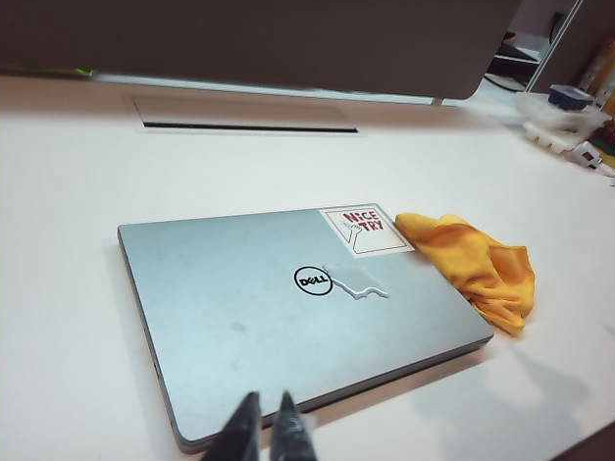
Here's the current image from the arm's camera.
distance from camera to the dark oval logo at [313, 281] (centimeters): 44.3
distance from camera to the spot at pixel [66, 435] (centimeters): 29.6
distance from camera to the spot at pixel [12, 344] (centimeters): 33.4
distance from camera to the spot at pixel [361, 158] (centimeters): 73.4
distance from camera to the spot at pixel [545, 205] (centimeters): 78.5
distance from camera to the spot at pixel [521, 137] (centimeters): 104.4
